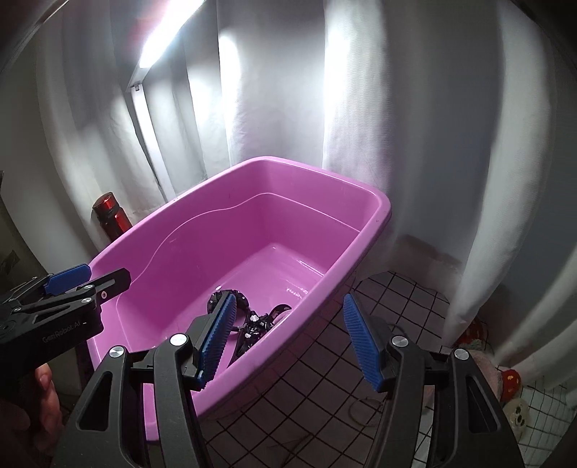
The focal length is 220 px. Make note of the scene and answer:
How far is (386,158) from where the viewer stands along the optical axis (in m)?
0.23

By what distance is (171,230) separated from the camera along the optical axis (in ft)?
0.96

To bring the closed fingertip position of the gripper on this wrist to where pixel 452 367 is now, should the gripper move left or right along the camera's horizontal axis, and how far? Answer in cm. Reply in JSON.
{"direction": "right", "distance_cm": 5.8}

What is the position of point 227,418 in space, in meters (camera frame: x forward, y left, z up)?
(0.231, 0.088, -0.242)

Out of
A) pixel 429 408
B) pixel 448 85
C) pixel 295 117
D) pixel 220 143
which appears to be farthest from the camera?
pixel 220 143

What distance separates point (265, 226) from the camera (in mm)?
429

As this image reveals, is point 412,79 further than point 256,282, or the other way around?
point 256,282

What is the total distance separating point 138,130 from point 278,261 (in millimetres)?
443

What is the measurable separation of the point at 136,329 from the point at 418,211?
18.12 inches

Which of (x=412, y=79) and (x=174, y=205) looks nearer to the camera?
(x=412, y=79)

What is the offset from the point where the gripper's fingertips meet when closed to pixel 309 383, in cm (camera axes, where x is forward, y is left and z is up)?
(13.9, -2.6, -15.9)

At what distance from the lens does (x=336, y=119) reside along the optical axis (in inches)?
9.95

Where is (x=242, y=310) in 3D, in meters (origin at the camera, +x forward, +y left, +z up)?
(0.353, 0.078, -0.109)

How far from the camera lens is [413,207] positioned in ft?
0.98

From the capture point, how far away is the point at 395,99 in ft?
0.57

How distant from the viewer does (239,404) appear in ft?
0.81

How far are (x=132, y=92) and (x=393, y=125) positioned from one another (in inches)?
19.80

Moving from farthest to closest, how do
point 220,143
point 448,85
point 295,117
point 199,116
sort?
point 220,143 > point 199,116 > point 295,117 > point 448,85

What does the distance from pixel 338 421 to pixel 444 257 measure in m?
0.30

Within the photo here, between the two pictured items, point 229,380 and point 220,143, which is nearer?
point 229,380

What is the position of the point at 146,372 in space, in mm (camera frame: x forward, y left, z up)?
(60, 54, -48)

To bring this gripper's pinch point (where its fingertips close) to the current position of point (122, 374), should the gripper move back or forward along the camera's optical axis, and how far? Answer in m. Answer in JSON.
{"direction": "back", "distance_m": 0.079}

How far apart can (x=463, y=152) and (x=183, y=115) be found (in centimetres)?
60.4

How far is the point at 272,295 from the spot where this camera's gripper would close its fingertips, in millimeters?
256

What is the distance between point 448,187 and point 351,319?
0.26 metres

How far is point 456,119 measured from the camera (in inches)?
7.00

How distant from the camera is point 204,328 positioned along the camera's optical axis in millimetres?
85
